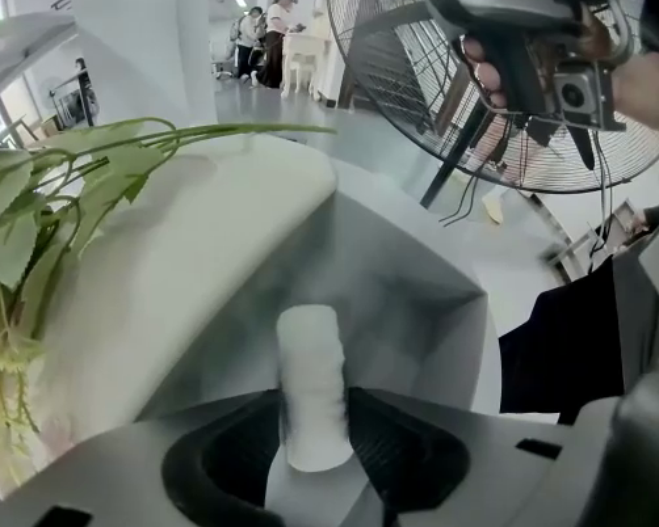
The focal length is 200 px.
**Question:** Need to know the nearer one: pixel (236, 146) or pixel (189, 131).
**Answer:** When pixel (236, 146) and pixel (189, 131) are compared by distance to the camera, the closer is pixel (189, 131).

**Question:** Need to know the nearer one: pixel (242, 422) or pixel (198, 164).
**Answer:** When pixel (242, 422) and pixel (198, 164) are compared by distance to the camera, the closer is pixel (242, 422).

**Question:** Need to know the nearer one: pixel (398, 405) or pixel (314, 408).
**Answer:** When pixel (398, 405) and pixel (314, 408) are compared by distance to the camera, the closer is pixel (398, 405).

**Question:** What is the distance between the camera and pixel (210, 422), in centimetres?
**Answer:** Measured from the camera, pixel (210, 422) is 4.8cm away.

